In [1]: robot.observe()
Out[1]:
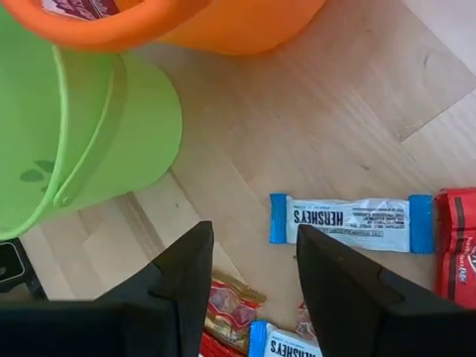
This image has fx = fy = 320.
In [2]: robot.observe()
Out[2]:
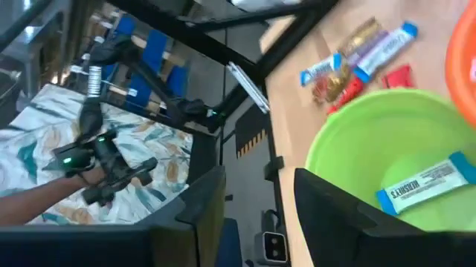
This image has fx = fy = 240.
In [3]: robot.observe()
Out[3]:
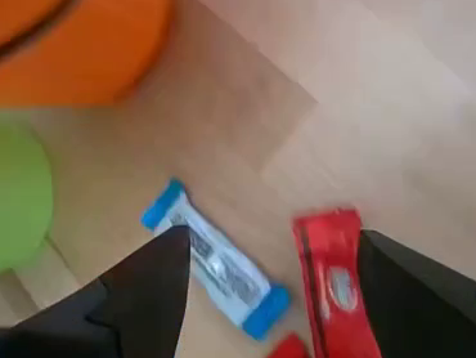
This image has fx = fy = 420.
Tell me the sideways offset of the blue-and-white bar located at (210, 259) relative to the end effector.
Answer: Left 2.5 cm.
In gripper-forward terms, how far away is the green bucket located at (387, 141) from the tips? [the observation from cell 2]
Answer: 14.9 cm.
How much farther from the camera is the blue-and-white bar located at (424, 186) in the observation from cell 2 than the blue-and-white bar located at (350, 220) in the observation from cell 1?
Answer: 5.6 cm.
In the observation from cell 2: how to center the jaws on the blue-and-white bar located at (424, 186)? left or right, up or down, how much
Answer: Right 18.1 cm / down 8.0 cm.
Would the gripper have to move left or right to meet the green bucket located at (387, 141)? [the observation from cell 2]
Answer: Right.
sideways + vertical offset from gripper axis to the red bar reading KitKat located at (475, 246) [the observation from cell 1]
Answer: Right 11.3 cm / down 3.0 cm.
